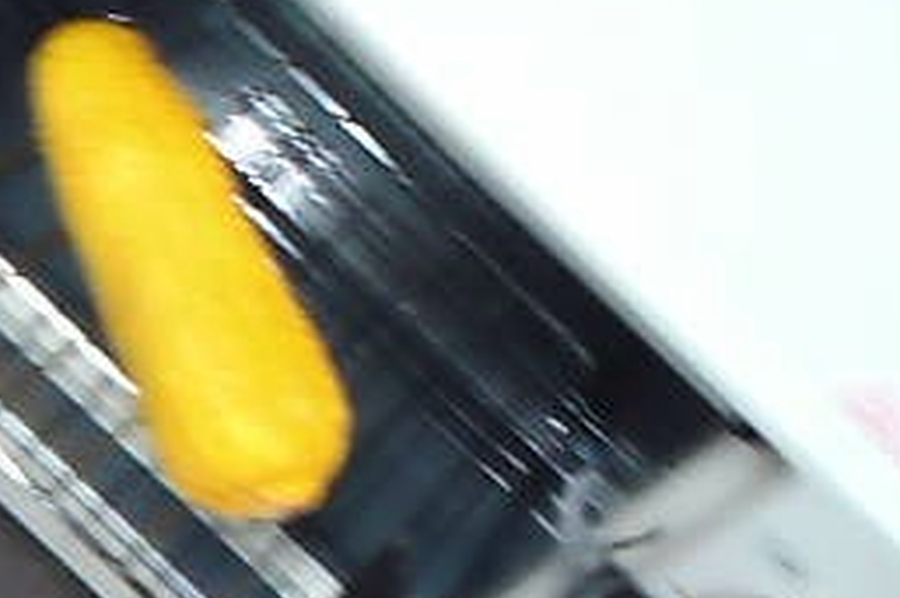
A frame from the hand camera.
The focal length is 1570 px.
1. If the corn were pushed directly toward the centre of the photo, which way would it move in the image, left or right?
Right.
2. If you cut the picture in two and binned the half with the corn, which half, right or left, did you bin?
Left.
